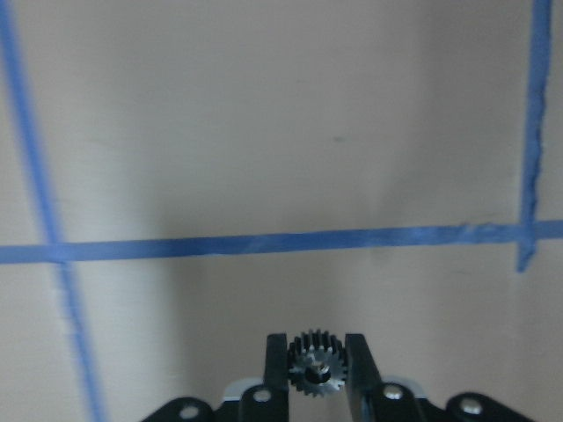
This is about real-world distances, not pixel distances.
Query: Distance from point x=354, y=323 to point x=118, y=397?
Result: around 0.160 m
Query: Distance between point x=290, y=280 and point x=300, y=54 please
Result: around 0.127 m
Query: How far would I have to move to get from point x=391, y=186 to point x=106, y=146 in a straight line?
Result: around 0.159 m
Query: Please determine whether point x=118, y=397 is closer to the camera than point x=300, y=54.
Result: no
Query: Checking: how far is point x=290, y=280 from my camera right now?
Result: around 0.242 m
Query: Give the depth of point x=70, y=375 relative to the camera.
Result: around 0.259 m
